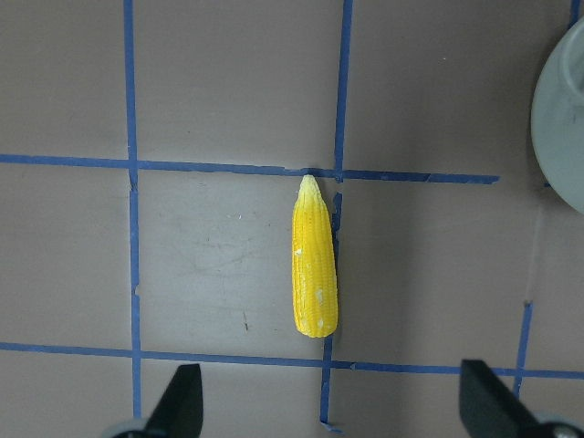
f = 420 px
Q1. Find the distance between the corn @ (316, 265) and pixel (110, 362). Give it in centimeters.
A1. I'd say 30.1 centimeters.

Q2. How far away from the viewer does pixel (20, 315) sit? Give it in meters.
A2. Maybe 0.528 meters.

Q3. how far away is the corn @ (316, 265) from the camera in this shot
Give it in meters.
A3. The camera is 0.458 meters from the corn @ (316, 265).

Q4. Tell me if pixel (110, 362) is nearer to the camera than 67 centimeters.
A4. yes

